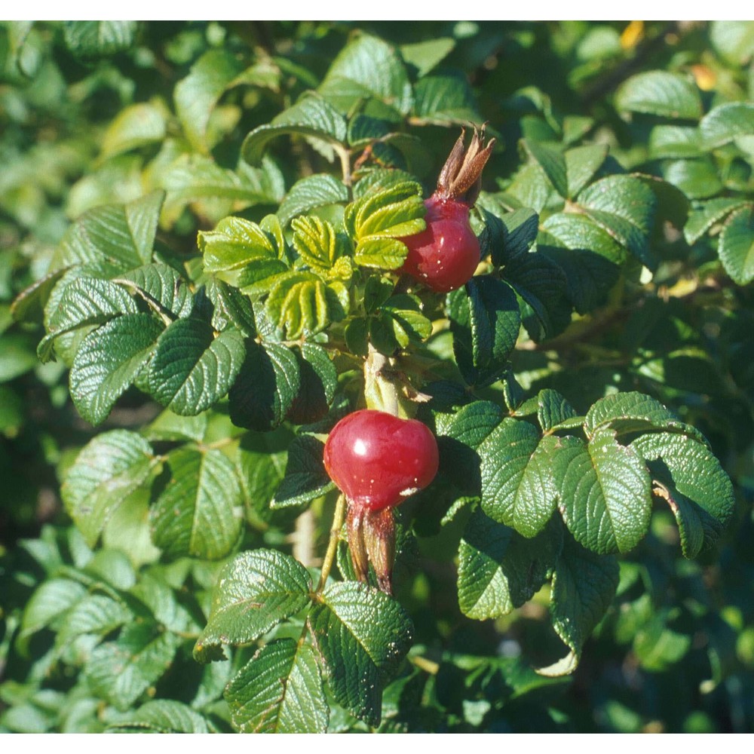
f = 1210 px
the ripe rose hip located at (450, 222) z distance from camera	26.2 cm.
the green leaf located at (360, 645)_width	2.1 cm.
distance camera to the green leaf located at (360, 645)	27.3 cm.
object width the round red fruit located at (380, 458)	2.4 cm.
